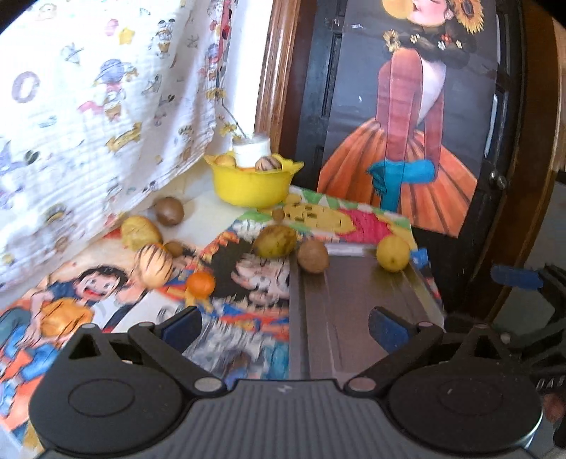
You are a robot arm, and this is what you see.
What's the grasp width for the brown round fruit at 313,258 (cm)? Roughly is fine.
Approx. 4 cm
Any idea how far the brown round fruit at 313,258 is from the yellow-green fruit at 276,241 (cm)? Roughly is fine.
Approx. 6 cm
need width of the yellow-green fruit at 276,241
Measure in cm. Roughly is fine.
Approx. 6 cm
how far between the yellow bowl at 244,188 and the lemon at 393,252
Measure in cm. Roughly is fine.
Approx. 31 cm
